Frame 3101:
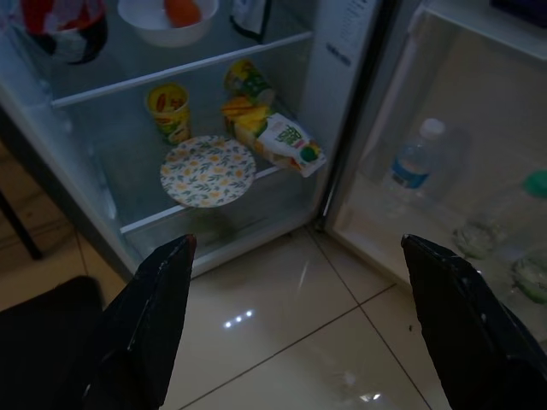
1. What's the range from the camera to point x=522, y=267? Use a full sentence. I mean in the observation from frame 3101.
From where the picture was taken, point x=522, y=267 is about 41.0 cm away.
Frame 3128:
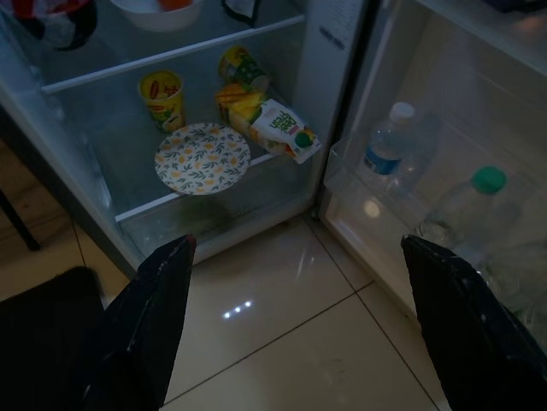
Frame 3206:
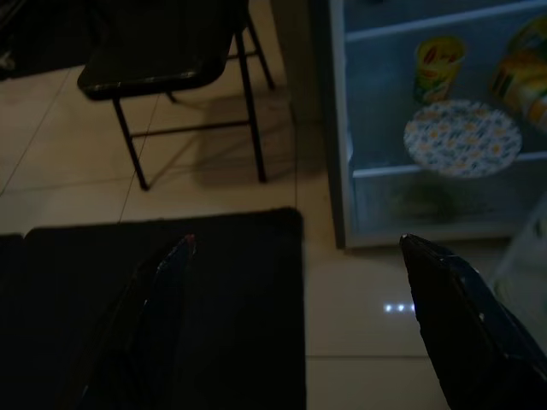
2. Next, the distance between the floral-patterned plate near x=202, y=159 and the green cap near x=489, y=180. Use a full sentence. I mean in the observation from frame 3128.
The vector from the floral-patterned plate near x=202, y=159 to the green cap near x=489, y=180 has a length of 39.4 cm.
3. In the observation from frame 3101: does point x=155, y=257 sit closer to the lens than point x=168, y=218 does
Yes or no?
Yes.
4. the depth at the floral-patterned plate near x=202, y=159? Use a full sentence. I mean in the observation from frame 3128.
The floral-patterned plate near x=202, y=159 has a depth from the camera of 54.4 cm.
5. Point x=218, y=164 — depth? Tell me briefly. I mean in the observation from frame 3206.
Along the camera's viewing axis, point x=218, y=164 is 97.6 cm out.
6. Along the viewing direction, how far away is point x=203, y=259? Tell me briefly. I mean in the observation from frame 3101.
Measured from the camera, point x=203, y=259 is 67.9 cm away.
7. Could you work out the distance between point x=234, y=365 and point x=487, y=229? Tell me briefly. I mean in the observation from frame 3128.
Straight-line distance, point x=234, y=365 to point x=487, y=229: 48.7 cm.
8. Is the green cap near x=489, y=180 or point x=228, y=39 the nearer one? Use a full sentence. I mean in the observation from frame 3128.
Of point x=228, y=39 and the green cap near x=489, y=180, the one nearer the lens is the green cap near x=489, y=180.
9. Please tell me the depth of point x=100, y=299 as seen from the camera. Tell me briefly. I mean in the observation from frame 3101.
The distance between the lens and point x=100, y=299 is 72.2 cm.
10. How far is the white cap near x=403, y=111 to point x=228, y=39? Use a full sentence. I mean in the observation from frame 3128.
Point x=228, y=39 lies at a distance from the white cap near x=403, y=111 of about 24.2 cm.
